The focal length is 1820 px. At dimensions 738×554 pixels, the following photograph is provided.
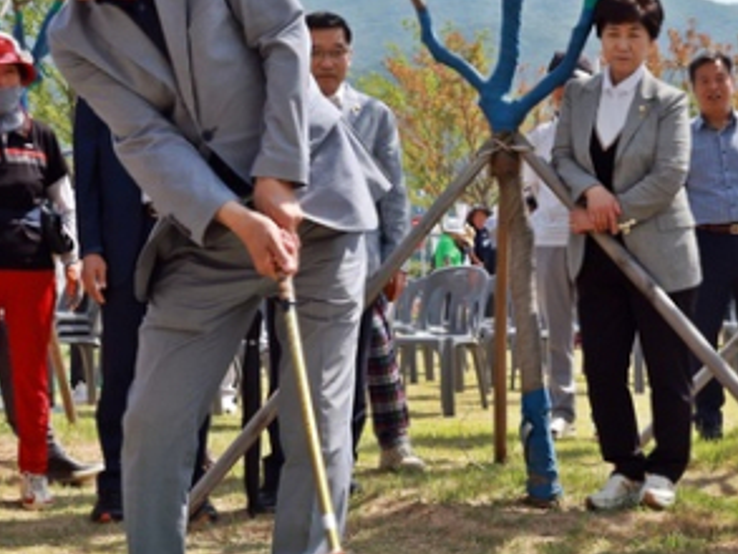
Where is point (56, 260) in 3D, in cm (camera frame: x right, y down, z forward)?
(-135, -7, 782)

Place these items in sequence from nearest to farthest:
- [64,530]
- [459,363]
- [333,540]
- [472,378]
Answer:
1. [333,540]
2. [64,530]
3. [459,363]
4. [472,378]

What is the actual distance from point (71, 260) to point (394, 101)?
3267 centimetres

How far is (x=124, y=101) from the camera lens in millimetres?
4313

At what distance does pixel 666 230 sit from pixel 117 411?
2271 mm

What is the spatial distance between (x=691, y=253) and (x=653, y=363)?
528 mm

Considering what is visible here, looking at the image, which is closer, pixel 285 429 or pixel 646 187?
pixel 285 429

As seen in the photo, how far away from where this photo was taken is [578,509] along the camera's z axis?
23.4 ft

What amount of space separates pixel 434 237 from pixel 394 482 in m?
18.6

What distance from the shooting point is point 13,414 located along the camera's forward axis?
814cm

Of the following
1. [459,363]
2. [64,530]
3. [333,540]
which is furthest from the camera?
[459,363]

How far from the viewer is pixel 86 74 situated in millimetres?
4359

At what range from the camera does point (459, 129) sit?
1477 inches

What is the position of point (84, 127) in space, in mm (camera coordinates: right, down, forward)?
(-1055, -556, 6696)

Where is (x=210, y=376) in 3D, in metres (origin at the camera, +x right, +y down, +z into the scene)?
(-0.39, 0.24, 4.43)

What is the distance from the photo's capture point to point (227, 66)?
14.0ft

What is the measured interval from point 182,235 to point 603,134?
315 cm

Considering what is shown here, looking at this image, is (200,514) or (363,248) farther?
(200,514)

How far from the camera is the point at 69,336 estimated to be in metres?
11.8

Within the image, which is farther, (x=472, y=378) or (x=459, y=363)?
(x=472, y=378)

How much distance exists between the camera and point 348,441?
4.48 meters

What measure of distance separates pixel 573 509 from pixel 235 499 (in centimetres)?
143

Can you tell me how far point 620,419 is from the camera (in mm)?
7207
